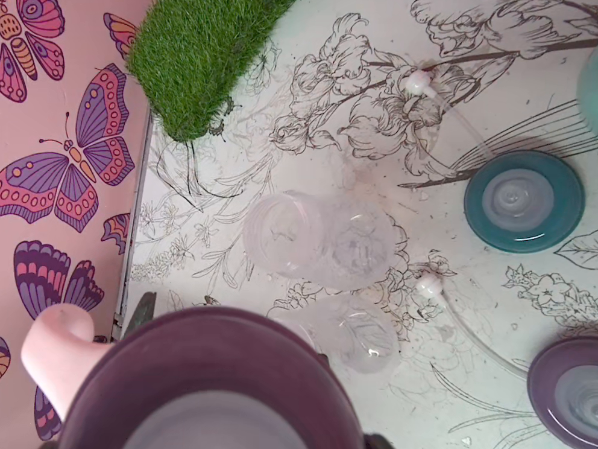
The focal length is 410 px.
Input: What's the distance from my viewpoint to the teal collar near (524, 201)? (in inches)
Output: 12.3 inches
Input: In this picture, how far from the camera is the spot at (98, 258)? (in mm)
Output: 656 millimeters
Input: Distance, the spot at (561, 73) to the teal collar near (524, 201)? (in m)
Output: 0.095 meters
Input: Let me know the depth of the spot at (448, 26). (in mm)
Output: 382 millimeters
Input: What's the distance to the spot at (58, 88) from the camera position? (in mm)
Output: 560 millimeters
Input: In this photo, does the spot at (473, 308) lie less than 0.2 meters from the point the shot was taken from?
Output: no
